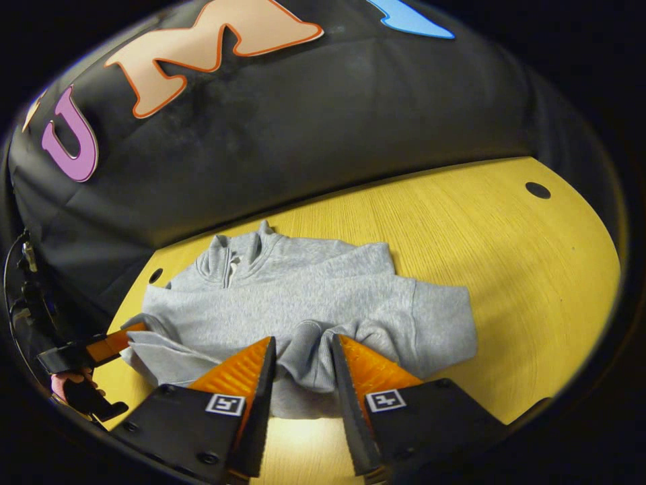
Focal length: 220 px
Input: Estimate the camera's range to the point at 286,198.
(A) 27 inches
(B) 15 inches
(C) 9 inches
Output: (B)
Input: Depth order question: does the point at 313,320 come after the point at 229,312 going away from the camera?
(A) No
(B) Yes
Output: (A)
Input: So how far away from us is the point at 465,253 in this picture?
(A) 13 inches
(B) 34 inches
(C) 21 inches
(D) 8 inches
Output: (D)
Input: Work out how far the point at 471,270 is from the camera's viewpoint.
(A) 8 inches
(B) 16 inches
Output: (A)
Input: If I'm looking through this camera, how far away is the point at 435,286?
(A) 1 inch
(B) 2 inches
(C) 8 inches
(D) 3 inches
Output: (C)
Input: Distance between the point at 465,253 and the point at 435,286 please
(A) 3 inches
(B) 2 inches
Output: (A)
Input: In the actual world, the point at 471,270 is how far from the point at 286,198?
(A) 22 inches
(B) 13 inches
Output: (B)
